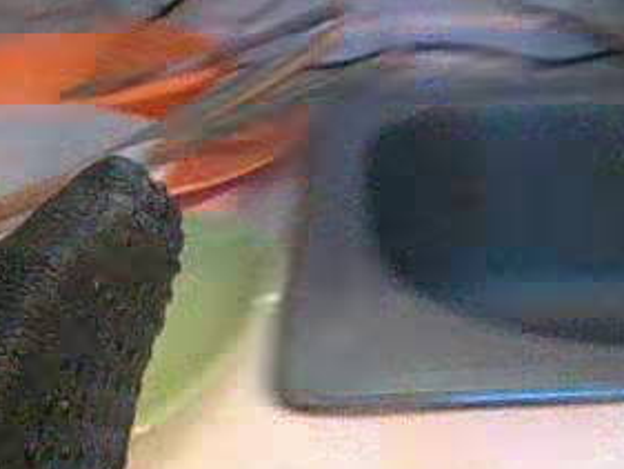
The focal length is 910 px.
| closer to camera (the surface at (69, 21) vs the surface at (169, 445)) | The surface at (169, 445) |
| the surface at (611, 21) depth (from camera) | 66.0cm |
| the surface at (505, 45) depth (from camera) | 67.8cm |
| the surface at (358, 330) range from camera | 33.5cm |
| measured depth of the surface at (209, 210) | 45.0cm |
| measured depth of the surface at (480, 47) | 68.2cm |
| the surface at (480, 47) to the surface at (169, 445) dist | 48.4cm |
| the surface at (209, 210) ↔ the surface at (611, 21) distance | 37.9cm |
